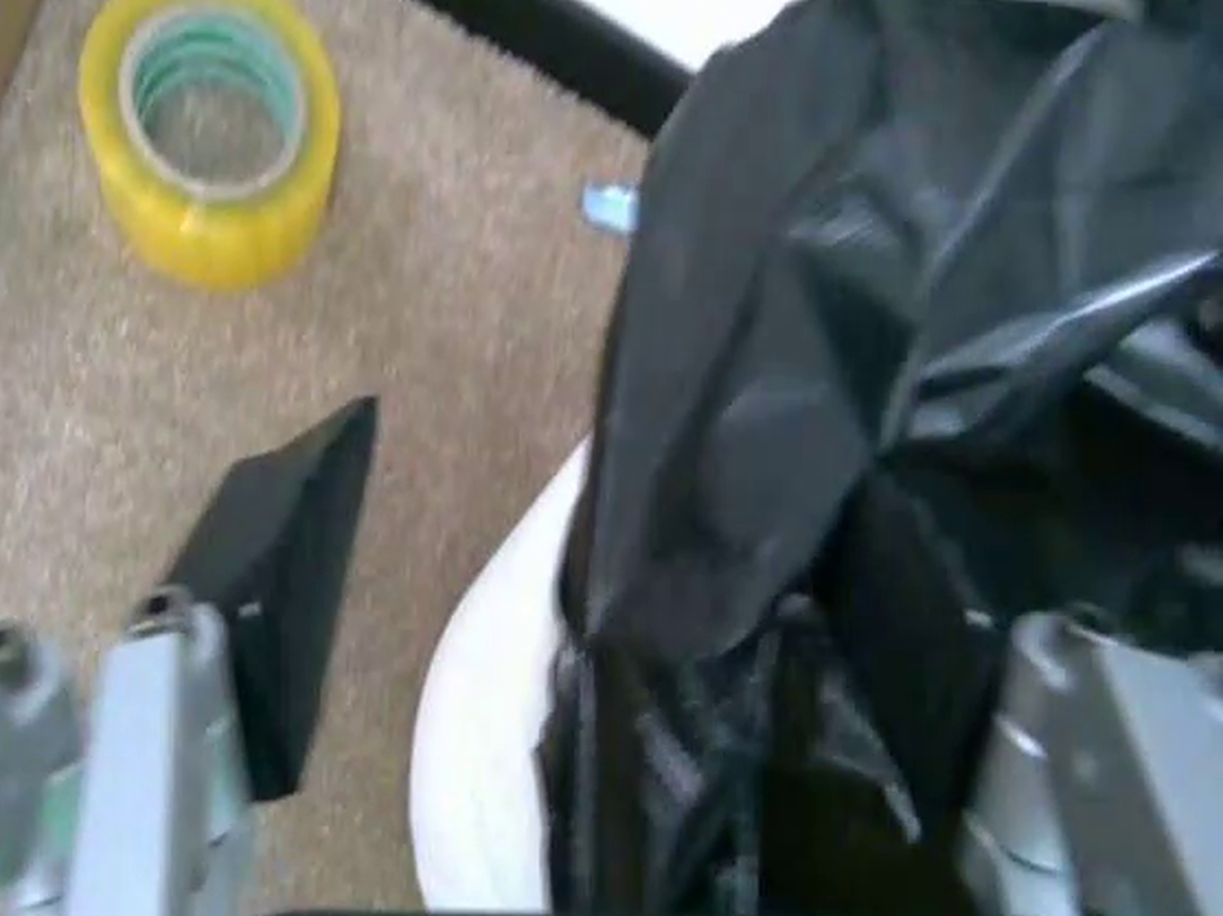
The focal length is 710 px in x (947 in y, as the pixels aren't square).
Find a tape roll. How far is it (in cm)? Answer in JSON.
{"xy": [183, 25], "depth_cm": 36.3}
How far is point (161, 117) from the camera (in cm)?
37.9
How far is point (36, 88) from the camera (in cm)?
36.3
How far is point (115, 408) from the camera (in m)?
0.343
